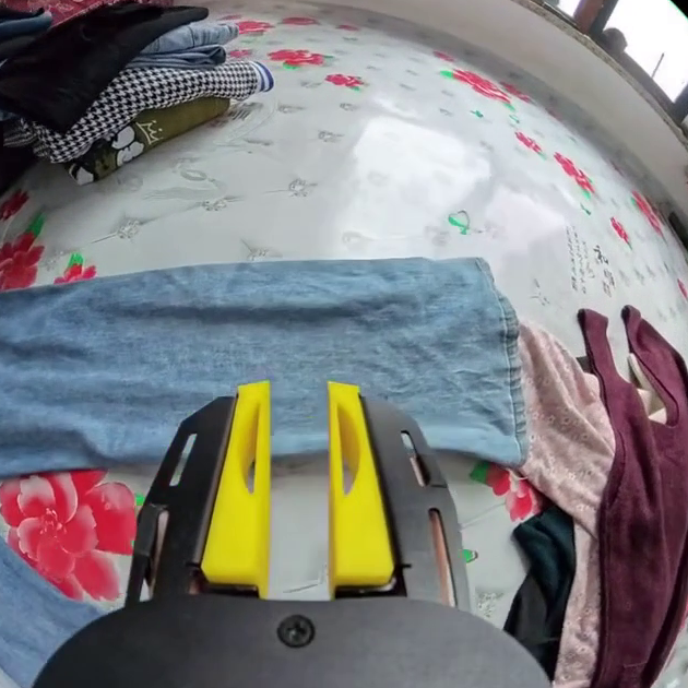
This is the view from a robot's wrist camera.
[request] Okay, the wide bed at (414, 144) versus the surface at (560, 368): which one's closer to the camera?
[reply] The surface at (560, 368).
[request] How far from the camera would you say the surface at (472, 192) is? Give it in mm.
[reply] 424 millimeters.
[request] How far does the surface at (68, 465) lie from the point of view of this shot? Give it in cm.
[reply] 19.0 centimeters.
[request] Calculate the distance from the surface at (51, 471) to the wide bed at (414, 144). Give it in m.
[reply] 0.638 meters.
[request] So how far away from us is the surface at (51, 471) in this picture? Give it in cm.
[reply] 18.5 centimeters.
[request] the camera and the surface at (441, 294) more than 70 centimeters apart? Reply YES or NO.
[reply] NO.
